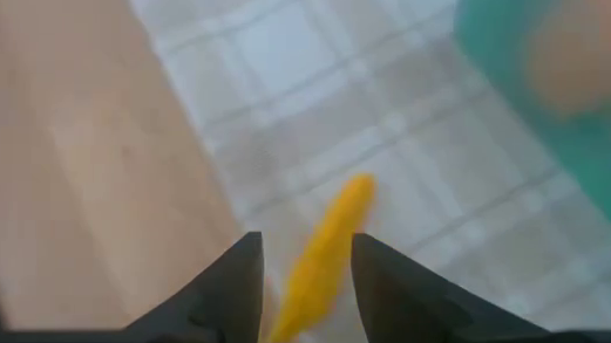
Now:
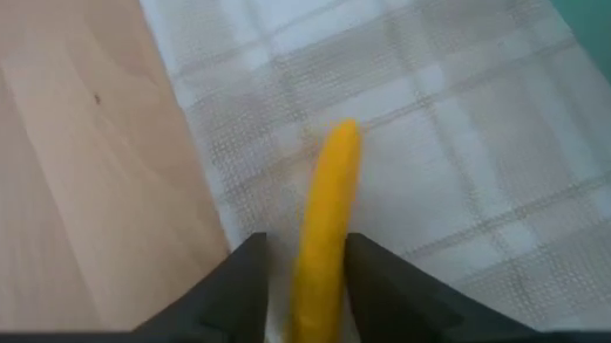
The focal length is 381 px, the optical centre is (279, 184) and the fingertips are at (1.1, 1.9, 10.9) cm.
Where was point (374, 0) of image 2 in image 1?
[344, 73]
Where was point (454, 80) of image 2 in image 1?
[410, 124]
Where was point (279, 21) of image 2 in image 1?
[278, 89]
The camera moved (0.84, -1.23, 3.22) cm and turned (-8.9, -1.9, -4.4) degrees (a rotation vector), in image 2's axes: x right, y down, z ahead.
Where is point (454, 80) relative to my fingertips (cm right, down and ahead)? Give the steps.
In image 1: (410, 124)
Lens distortion: small
Without the rotation = (410, 124) rotated by (8.9, 1.9, 4.4) degrees = (436, 72)
Shift in x = 436 - 454 = -18 px
Pixels from centre = 436 - 279 = 157 px
Depth = (focal length * move right - pixels from centre * move ahead) / shift = (381 * 0.84 - 157 * 3.22) / (-18) = (320.04 - 505.54) / (-18) = -185.5 / (-18) = 10.3 cm
Right of the camera = (x - centre x) * depth / focal length = (454 - 279) * 10.3 / 381 = 4.7 cm
Down from the camera = (y - centre y) * depth / focal length = (80 - 184) * 10.3 / 381 = -2.8 cm
Offset = (right, down, depth) - fingertips = (4.7, -2.8, 10.3) - (1.1, 1.9, 10.9) = (3.6, -4.7, -0.6) cm
If I closed now, would that point be between the fingertips? no
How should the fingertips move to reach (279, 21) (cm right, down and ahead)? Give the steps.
In image 1: (278, 89)
Lens distortion: small
Without the rotation = (278, 89) rotated by (8.9, 1.9, 4.4) degrees = (301, 24)
Shift in x = 301 - 279 = 22 px
Pixels from centre = 301 - 279 = 22 px
Depth = (focal length * move right - pixels from centre * move ahead) / shift = (381 * 0.84 - 22 * 3.22) / 22 = (320.04 - 70.84) / 22 = 249.2 / 22 = 11.3 cm
Right of the camera = (x - centre x) * depth / focal length = (279 - 279) * 11.3 / 381 = 0.0 cm
Down from the camera = (y - centre y) * depth / focal length = (21 - 184) * 11.3 / 381 = -4.8 cm
Offset = (right, down, depth) - fingertips = (0.0, -4.8, 11.3) - (1.1, 1.9, 10.9) = (-1.1, -6.7, 0.4) cm
If I closed now, would that point be between the fingertips? no
